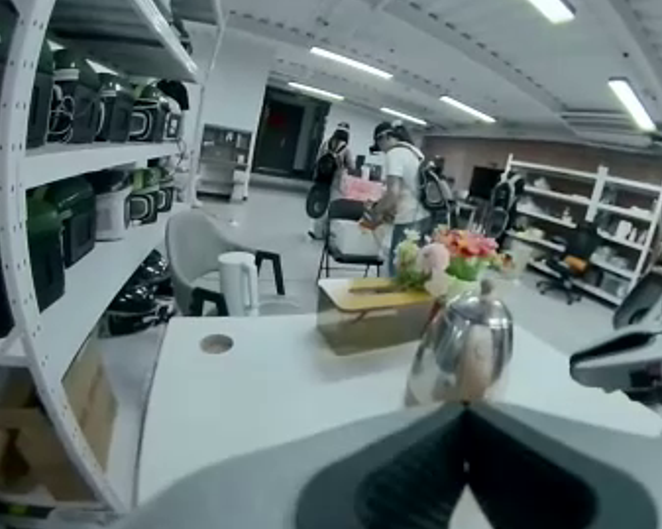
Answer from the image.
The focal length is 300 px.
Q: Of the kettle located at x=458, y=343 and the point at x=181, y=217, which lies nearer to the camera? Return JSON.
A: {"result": "kettle located at x=458, y=343"}
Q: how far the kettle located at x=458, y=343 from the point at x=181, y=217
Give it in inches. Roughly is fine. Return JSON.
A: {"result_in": 46}
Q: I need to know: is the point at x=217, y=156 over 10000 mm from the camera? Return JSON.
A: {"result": false}
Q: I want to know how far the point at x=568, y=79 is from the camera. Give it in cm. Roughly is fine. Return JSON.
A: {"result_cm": 253}
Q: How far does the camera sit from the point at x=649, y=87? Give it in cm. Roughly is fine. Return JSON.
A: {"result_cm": 166}
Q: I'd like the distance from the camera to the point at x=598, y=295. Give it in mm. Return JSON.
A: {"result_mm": 3155}
